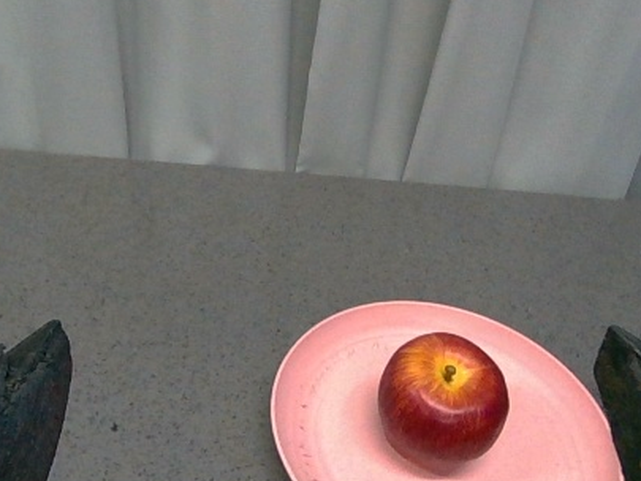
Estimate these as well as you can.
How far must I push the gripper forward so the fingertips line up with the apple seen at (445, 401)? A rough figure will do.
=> ~19cm
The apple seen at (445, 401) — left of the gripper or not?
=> no
